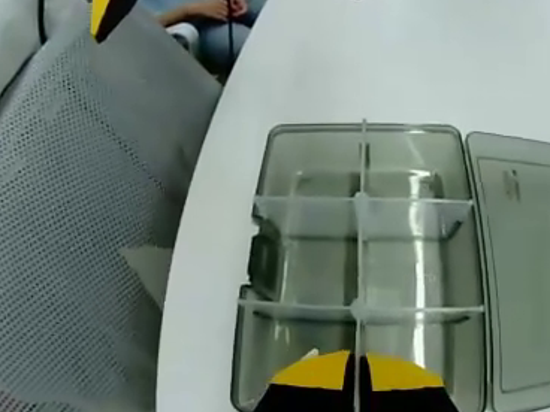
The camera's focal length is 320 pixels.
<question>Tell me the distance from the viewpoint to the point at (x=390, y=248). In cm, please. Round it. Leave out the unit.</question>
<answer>18</answer>
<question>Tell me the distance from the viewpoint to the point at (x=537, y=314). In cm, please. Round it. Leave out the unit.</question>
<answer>12</answer>
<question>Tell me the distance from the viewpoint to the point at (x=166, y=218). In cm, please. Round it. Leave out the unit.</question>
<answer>26</answer>
